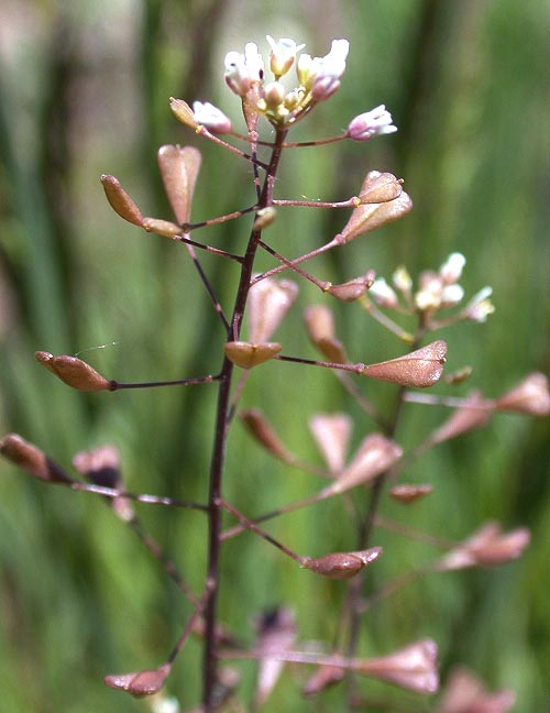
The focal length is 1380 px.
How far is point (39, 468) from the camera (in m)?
0.111
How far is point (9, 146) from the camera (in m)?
0.144
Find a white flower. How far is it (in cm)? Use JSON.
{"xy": [371, 124], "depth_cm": 9.5}
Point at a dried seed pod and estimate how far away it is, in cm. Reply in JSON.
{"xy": [411, 366], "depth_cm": 9.9}
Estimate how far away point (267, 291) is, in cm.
11.2
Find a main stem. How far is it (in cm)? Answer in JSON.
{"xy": [224, 432], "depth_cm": 10.2}
